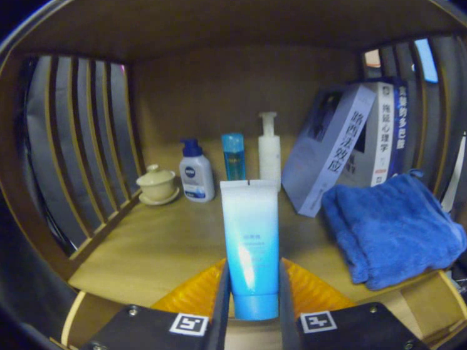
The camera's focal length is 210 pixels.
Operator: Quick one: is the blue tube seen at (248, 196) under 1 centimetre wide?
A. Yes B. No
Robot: B
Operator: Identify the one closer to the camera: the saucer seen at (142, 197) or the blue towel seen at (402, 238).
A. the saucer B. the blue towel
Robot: B
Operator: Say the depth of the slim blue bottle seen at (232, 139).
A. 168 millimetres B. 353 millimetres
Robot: B
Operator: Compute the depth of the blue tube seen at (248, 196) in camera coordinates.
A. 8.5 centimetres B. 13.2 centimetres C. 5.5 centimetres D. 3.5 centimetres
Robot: B
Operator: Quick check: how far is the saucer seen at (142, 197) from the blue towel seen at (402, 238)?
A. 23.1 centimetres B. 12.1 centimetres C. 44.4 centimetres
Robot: C
